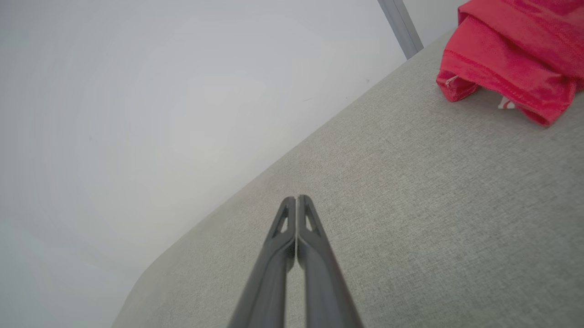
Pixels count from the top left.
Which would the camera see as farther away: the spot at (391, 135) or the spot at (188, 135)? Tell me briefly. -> The spot at (188, 135) is further.
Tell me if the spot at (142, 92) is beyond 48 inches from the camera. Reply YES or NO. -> NO
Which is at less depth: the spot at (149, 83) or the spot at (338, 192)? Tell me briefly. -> The spot at (338, 192) sits closer.
